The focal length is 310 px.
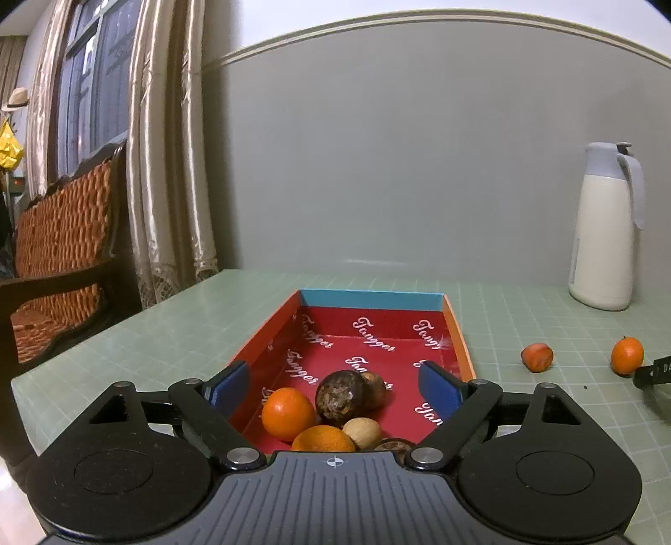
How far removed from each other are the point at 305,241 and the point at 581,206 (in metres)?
0.56

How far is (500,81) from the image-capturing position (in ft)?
1.41

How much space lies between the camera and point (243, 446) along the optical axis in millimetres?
64

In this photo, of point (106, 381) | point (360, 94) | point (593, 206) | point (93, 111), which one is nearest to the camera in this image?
point (106, 381)

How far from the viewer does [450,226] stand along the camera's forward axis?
0.56 metres

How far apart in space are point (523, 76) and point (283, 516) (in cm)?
67.8

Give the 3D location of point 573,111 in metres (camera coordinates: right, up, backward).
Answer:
(0.452, 0.338, -0.388)

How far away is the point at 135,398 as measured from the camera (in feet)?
0.25

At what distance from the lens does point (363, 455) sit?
6.2 centimetres

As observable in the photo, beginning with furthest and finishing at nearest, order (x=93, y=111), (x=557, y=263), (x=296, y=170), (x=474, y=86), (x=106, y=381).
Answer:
(x=93, y=111), (x=296, y=170), (x=557, y=263), (x=474, y=86), (x=106, y=381)

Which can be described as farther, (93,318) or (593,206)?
(93,318)

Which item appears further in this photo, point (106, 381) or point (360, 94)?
point (360, 94)

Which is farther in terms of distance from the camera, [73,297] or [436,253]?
[73,297]

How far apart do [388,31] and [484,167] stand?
1.132 feet

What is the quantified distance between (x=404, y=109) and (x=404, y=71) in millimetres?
85

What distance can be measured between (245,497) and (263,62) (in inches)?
31.42

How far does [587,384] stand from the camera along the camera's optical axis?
9.00 inches

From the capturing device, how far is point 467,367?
7.91 inches

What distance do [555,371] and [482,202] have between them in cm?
36.2

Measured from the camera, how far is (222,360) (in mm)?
324

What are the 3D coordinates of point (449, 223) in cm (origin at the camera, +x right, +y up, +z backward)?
(21.7, 12.6, -55.7)

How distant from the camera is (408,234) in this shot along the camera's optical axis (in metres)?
0.59

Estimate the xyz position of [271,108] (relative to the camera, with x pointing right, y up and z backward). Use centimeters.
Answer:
(-14.2, 40.9, -61.0)
